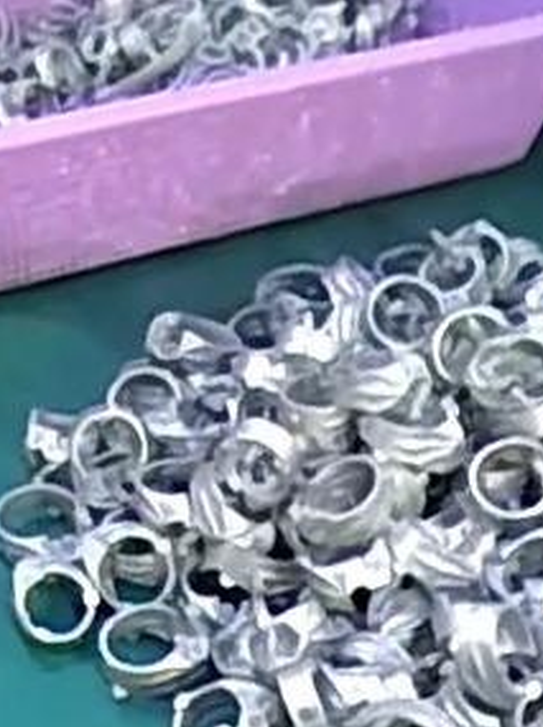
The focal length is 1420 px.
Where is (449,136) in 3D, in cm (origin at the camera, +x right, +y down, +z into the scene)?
(6.9, -8.7, 56.0)

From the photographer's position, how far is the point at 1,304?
1.681ft

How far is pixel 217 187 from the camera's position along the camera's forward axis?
1.749 feet

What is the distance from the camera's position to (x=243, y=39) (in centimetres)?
57.8

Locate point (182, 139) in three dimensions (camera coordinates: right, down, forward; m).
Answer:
(-0.032, -0.079, 0.514)

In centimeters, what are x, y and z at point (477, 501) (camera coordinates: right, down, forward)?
(5.8, 3.9, 39.7)

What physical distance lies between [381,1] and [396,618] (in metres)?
0.30

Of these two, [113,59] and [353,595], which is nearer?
[353,595]

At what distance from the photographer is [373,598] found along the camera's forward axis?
14.60 inches

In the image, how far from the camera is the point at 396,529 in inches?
14.87

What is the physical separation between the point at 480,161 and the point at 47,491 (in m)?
0.24

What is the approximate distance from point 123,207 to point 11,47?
0.14 meters

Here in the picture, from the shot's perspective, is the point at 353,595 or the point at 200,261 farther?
the point at 200,261

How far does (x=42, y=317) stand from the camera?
512 millimetres

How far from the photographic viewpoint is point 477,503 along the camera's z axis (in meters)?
0.40

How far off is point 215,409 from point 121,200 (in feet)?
0.38

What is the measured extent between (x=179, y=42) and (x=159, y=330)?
16.9cm

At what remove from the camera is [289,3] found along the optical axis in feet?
1.99

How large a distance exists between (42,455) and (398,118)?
20.1cm

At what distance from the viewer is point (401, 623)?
376mm
